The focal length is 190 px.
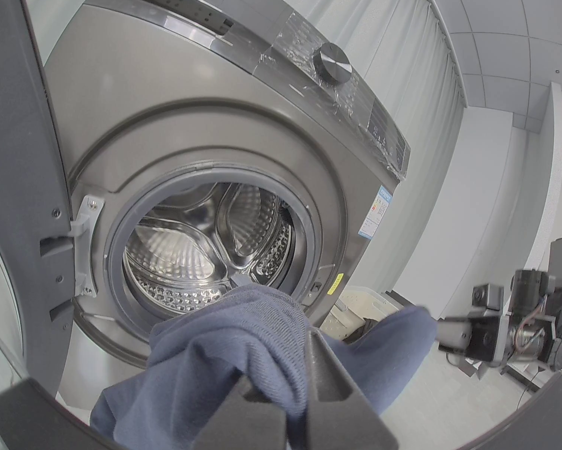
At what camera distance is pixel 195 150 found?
195mm

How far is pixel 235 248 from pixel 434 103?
6.503 feet

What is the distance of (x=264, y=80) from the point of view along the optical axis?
0.186m

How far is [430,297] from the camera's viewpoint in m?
1.753

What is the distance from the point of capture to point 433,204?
185.4cm

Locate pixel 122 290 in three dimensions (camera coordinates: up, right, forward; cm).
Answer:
(-8.5, -20.7, 20.3)

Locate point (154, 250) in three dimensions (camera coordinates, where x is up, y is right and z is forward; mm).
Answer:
(-69, -338, 464)

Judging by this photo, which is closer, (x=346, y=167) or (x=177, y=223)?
(x=346, y=167)

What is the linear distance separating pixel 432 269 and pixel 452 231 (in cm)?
49.5

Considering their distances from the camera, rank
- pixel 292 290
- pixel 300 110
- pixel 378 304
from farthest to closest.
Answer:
pixel 378 304
pixel 292 290
pixel 300 110

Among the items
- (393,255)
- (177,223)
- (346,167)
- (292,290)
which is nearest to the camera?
(346,167)

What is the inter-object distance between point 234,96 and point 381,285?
7.197ft

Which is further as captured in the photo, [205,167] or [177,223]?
[177,223]

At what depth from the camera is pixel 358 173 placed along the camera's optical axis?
0.313 metres

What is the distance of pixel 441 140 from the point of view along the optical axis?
150.5 cm

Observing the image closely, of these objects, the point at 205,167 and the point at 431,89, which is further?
the point at 431,89

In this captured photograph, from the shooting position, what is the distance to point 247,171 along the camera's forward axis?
0.743 ft

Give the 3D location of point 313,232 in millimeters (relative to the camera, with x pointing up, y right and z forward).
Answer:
(-13, 53, 318)

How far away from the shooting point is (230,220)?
1.813 ft

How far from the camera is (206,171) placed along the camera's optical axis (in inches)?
8.00

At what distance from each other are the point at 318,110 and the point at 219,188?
1.106 ft

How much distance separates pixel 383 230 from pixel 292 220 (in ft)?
4.454

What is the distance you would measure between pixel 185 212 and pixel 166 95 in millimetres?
366
